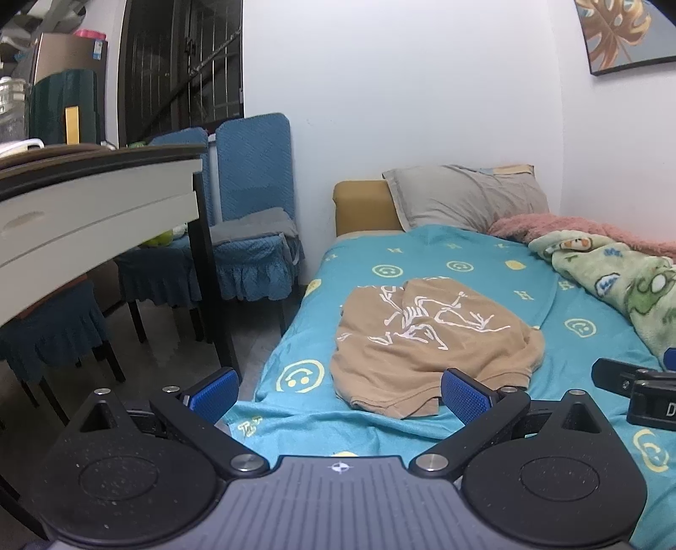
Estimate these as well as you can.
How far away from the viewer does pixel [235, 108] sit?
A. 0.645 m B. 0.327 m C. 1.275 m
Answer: C
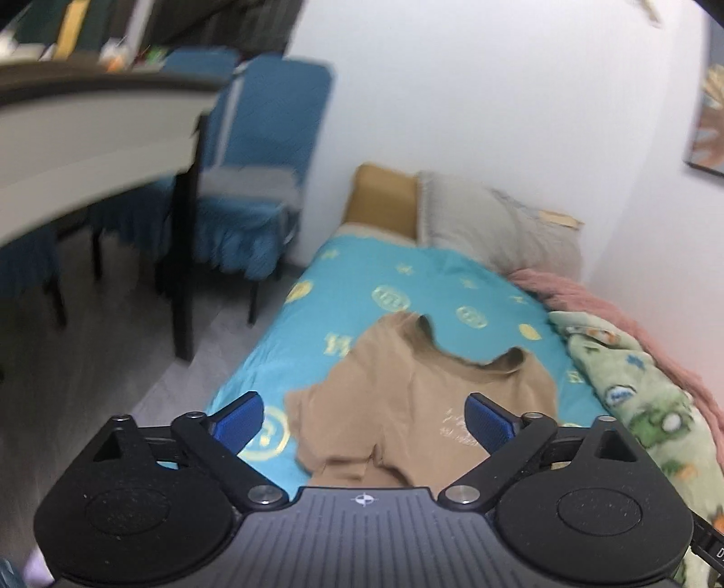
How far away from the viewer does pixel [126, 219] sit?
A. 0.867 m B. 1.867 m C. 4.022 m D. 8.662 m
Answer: A
